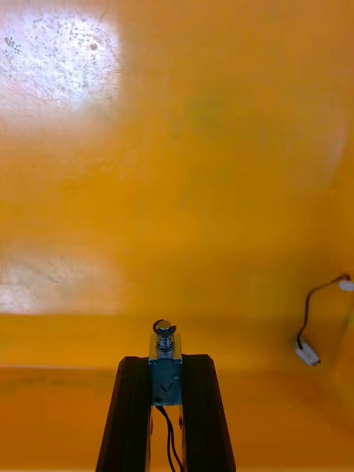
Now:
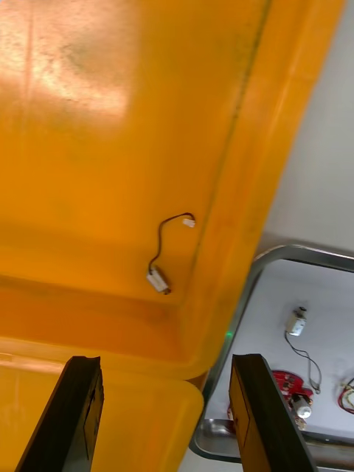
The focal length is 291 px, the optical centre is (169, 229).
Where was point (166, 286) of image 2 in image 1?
[317, 358]
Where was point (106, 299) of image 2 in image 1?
[245, 378]
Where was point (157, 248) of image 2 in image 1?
[304, 316]
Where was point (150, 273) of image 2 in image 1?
[300, 347]
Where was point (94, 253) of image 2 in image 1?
[230, 332]
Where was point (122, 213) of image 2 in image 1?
[264, 286]
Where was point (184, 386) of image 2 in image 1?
out of view
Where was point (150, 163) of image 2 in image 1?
[300, 226]
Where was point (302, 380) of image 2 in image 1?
out of view
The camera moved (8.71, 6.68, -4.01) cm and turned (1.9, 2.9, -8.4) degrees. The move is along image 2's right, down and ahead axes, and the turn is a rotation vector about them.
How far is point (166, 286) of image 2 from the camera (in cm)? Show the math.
In image 1: (317, 358)
Lens distortion: small
Without the rotation = (317, 358) rotated by (-1.9, -2.9, 8.4) degrees = (280, 386)
Parallax in x = 280 − 166 = 114 px
Pixels from centre = 280 − 169 = 111 px
Depth = (focal length × move right − pixels from centre × move ahead) ÷ parallax = (291 × 8.71 − 111 × (-4.01)) ÷ 114 = (2534.61 − (-445.11)) ÷ 114 = 2979.72 ÷ 114 = 26.1 cm
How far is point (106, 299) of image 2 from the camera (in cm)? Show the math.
In image 1: (245, 378)
Lens distortion: small
Without the rotation = (245, 378) rotated by (-1.9, -2.9, 8.4) degrees = (207, 397)
Parallax in x = 207 − 106 = 101 px
Pixels from centre = 207 − 169 = 38 px
Depth = (focal length × move right − pixels from centre × move ahead) ÷ parallax = (291 × 8.71 − 38 × (-4.01)) ÷ 101 = (2534.61 − (-152.38)) ÷ 101 = 2686.99 ÷ 101 = 26.6 cm
